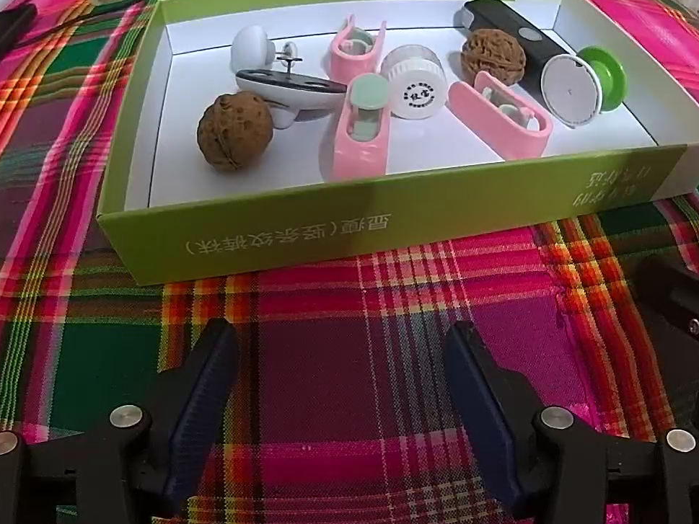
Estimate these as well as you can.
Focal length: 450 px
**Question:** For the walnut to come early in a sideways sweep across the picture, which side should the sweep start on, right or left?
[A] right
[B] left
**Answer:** B

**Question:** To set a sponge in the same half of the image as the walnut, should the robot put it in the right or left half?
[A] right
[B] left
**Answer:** B

